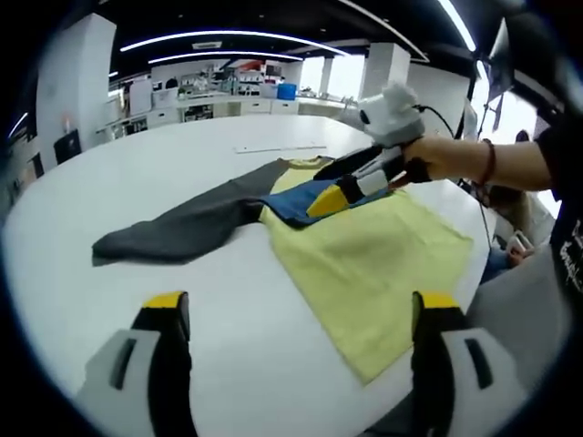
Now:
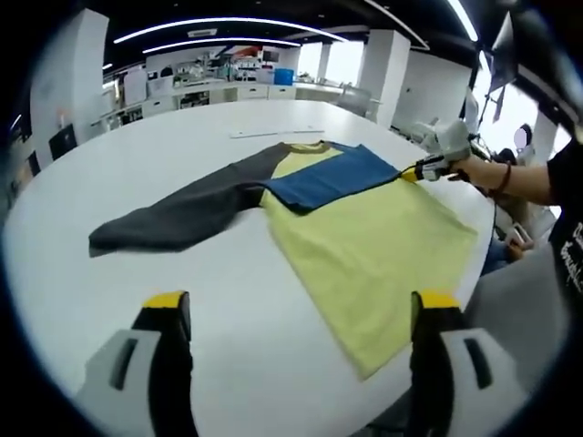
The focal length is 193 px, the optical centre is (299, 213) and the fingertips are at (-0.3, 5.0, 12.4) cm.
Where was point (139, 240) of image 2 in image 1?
[142, 252]
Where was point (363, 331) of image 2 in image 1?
[363, 339]
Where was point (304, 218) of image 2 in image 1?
[302, 232]
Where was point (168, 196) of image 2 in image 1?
[171, 210]
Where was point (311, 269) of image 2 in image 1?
[311, 281]
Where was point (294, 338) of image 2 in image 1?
[294, 346]
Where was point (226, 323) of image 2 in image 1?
[226, 332]
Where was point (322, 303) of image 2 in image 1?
[321, 313]
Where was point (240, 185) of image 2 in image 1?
[239, 200]
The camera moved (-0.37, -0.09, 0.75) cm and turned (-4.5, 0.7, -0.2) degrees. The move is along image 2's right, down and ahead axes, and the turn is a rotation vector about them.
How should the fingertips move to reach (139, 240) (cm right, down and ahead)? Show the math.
In image 1: (142, 252)
Lens distortion: too large to triangulate
Depth by eye ~ 17.9 cm
Right of the camera ~ -20.2 cm
Down from the camera ~ 3.4 cm
From the fingertips = (right, down, depth) - fingertips = (-20.2, 3.4, 17.9) - (-0.3, 5.0, 12.4) = (-19.9, -1.6, 5.5) cm
Would closing now pinch that exact spot? no
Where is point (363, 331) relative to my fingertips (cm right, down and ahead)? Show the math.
In image 1: (363, 339)
Lens distortion: too large to triangulate
Depth by eye ~ 15.3 cm
Right of the camera ~ 6.3 cm
Down from the camera ~ 11.4 cm
From the fingertips = (right, down, depth) - fingertips = (6.3, 11.4, 15.3) - (-0.3, 5.0, 12.4) = (6.6, 6.4, 2.9) cm
Would closing now pinch that exact spot? no
